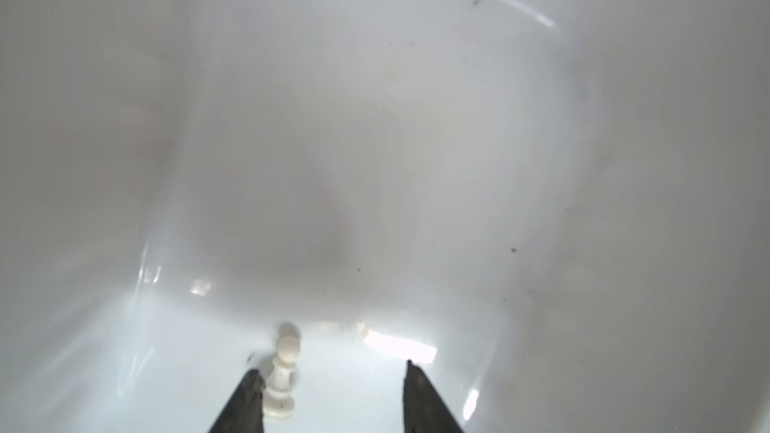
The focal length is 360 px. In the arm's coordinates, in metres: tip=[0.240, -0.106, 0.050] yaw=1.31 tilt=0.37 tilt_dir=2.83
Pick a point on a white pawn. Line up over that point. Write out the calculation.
White pawn: at (283, 374)
Where the gripper would land: (329, 317)
Offset right in the image ≈ -0.017 m
Offset up in the image ≈ -0.020 m
Image right, in the arm's axes = (cos(yaw), sin(yaw)) = (cos(1.31), sin(1.31)) = (0.258, 0.966)
Image up, in the arm's axes = (-sin(yaw), cos(yaw)) = (-0.966, 0.258)
Move = offset right × image right + offset up × image up = -0.017 × (0.258, 0.966) + (-0.020) × (-0.966, 0.258) = (0.015, -0.022) m
Target = tip + move = (0.240, -0.106) + (0.015, -0.022) = (0.255, -0.128) m
Distance to move = √(0.015² + (-0.022)²) = 0.027 m
Lined up to begin with (within 0.02 m)? 0.027 ≥ 0.02, so no
